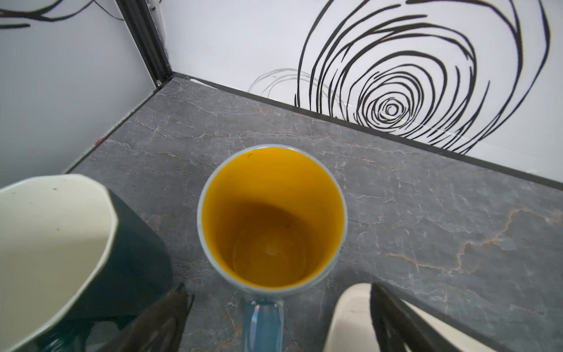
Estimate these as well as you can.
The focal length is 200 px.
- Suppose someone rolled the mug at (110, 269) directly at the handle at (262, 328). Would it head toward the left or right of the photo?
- right
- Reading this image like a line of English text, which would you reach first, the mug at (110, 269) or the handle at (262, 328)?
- the mug
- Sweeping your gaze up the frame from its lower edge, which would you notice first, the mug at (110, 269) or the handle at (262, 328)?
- the handle
